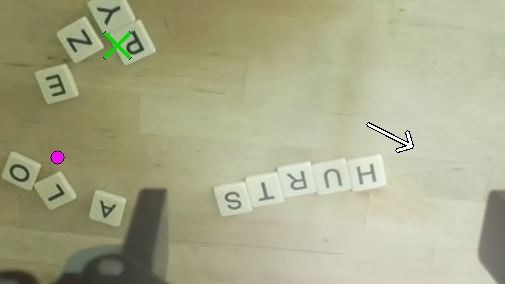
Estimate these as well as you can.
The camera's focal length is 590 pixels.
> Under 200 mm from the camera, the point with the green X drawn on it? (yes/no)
No
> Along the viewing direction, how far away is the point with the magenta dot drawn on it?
Looks like 329 mm.
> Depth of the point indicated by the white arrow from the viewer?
318 mm from the camera.
